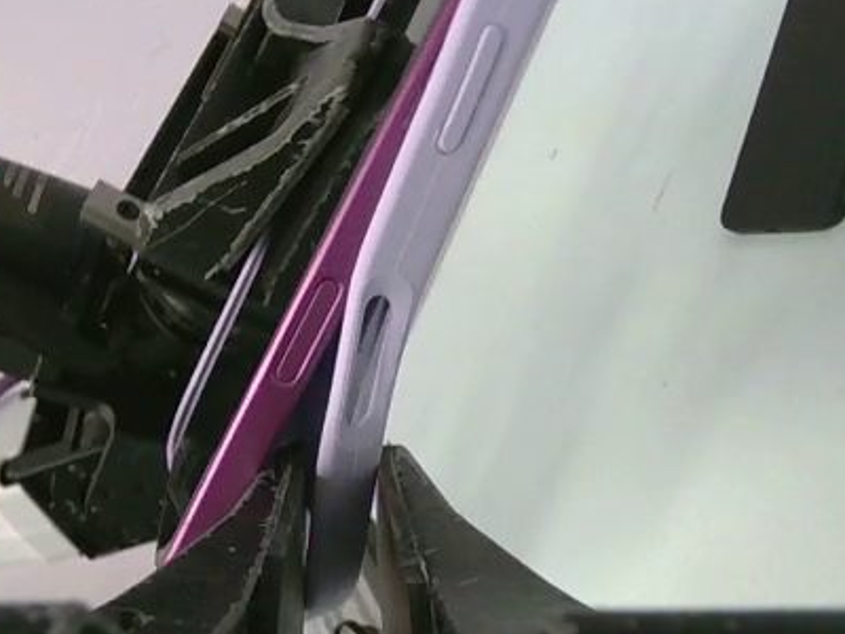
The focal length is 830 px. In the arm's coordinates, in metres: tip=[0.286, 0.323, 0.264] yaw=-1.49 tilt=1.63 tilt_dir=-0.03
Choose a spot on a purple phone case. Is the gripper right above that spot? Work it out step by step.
Purple phone case: pixel (307, 330)
Spot straight below the gripper: (345, 462)
Gap right in the image ≈ 0.016 m (measured parallel to the ground, though from here the point appears left of the landing spot)
Gap up in the image ≈ 0.011 m
Image right, in the arm's axes = (cos(yaw), sin(yaw)) = (cos(-1.49), sin(-1.49)) = (0.081, -0.997)
Image up, in the arm's axes = (-sin(yaw), cos(yaw)) = (0.997, 0.081)
Move = gap right * image right + gap up * image up = 0.016 * (0.081, -0.997) + 0.011 * (0.997, 0.081) = (0.012, -0.015) m
Goal = tip + move = (0.286, 0.323) + (0.012, -0.015) = (0.298, 0.308) m
Length of the move = sqrt(0.012^2 + (-0.015)^2) = 0.019 m
Lined up (within 0.02 m)? 0.019 < 0.02, so yes
